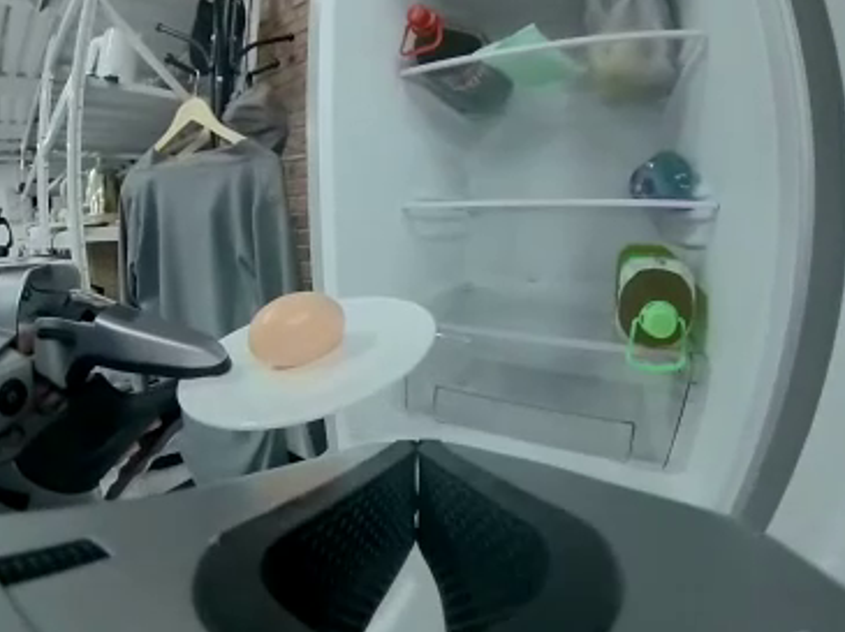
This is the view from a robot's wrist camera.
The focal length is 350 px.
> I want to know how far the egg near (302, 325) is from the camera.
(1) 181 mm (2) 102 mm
(1)
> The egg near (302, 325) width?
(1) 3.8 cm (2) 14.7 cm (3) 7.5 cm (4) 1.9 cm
(1)
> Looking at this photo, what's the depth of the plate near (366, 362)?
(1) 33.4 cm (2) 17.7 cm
(2)
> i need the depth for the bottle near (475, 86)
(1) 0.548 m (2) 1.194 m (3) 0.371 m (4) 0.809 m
(1)
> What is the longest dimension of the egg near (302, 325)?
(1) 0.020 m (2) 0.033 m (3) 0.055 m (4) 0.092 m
(3)
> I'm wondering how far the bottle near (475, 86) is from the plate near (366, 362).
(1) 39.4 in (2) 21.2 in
(2)
